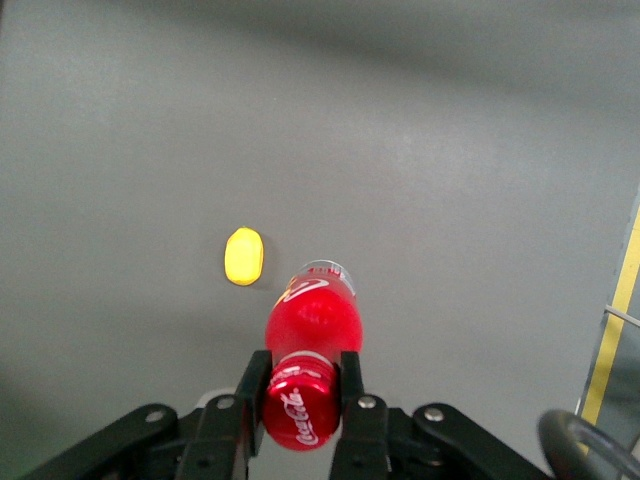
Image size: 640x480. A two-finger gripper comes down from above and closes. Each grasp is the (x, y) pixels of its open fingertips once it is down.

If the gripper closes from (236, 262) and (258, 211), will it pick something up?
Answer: No

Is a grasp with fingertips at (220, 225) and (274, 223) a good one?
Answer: No

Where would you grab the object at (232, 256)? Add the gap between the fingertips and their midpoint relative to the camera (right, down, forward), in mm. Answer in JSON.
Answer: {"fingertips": [[223, 254], [270, 255]], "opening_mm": 68, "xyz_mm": [-111, 21, 552]}

